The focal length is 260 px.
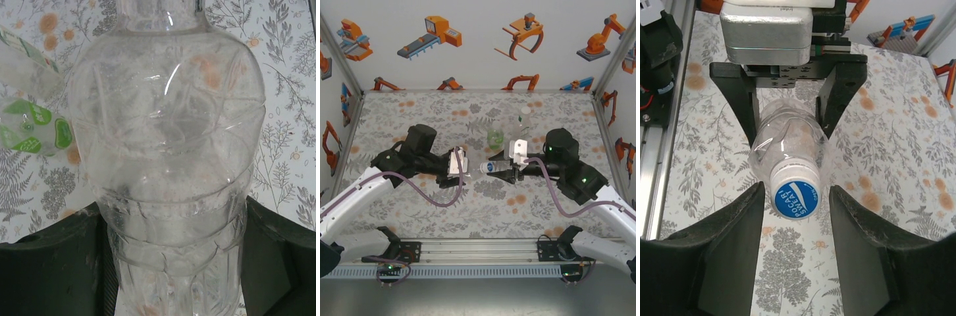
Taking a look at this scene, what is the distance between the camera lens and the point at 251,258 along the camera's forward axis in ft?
0.323

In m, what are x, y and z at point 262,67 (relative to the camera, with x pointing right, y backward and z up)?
(0.144, -0.345, 0.125)

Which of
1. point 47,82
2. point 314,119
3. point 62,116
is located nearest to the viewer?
point 314,119

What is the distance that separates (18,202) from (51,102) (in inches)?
6.99

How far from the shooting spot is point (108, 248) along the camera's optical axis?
0.109 meters

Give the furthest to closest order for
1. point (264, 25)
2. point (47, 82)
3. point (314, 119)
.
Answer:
point (47, 82) → point (264, 25) → point (314, 119)

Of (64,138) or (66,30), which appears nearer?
(64,138)

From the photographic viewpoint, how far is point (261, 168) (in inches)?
12.95

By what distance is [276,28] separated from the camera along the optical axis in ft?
1.137

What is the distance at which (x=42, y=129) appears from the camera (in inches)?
13.74

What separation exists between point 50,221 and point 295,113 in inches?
15.61

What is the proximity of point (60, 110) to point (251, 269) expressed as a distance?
41.8cm

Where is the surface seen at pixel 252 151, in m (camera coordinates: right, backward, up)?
(0.125, -0.333, 0.008)

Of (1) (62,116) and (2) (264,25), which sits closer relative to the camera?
(2) (264,25)

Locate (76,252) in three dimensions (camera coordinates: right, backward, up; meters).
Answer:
(-0.024, -0.079, -0.028)

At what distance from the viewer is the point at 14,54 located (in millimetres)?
358

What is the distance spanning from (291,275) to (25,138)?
0.343 meters

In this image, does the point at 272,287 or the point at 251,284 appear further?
the point at 251,284

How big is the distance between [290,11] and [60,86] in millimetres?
377

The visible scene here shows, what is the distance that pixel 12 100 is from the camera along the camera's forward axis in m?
0.327

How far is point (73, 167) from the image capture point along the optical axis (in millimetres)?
421

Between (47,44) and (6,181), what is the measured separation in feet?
0.830

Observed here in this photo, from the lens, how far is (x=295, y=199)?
0.310 m
